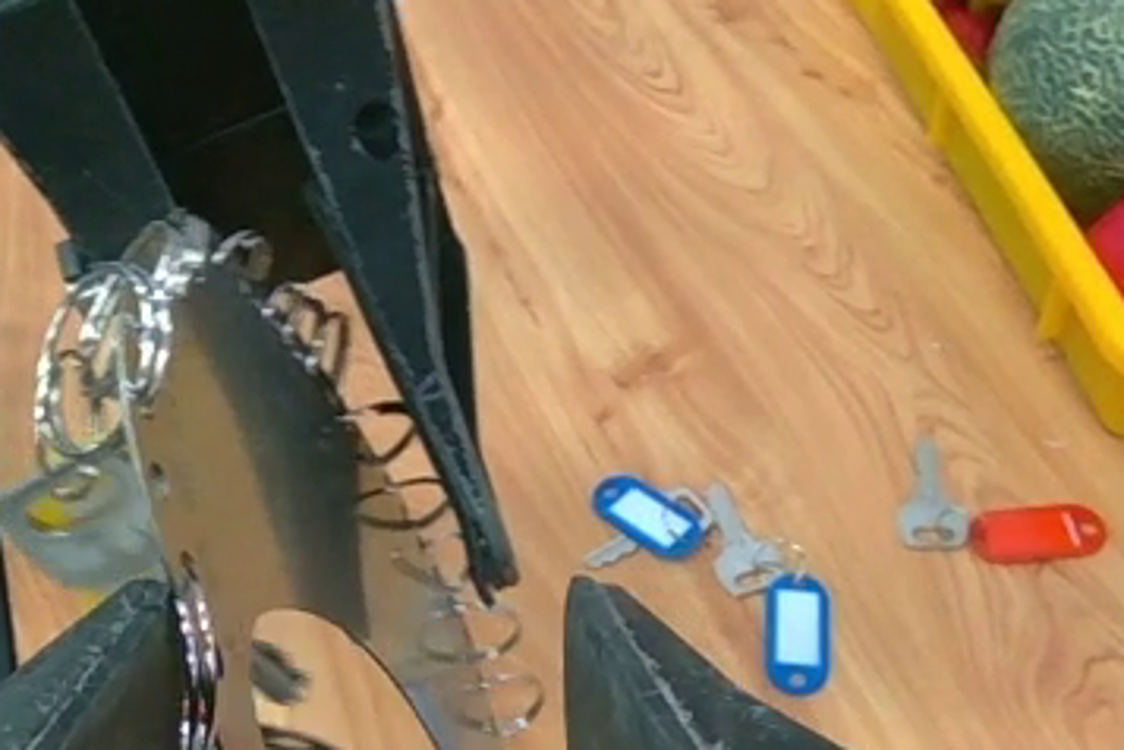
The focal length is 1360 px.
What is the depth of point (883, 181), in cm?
62.2
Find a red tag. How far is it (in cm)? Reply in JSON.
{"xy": [1053, 530], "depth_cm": 49.1}
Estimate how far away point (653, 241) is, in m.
0.622
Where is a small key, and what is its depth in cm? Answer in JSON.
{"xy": [933, 521], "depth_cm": 50.5}
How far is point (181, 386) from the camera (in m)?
0.164
